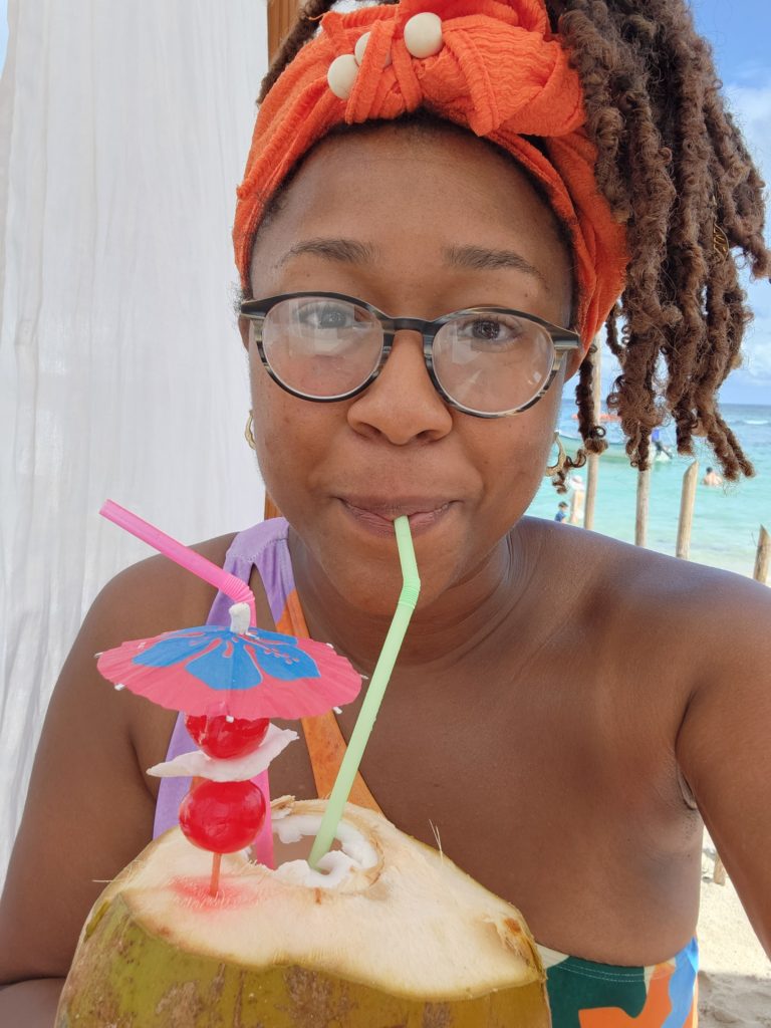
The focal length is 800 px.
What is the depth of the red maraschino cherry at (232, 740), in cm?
20.6
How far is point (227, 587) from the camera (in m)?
0.25
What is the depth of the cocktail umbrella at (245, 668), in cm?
19.6
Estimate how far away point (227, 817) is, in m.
0.20
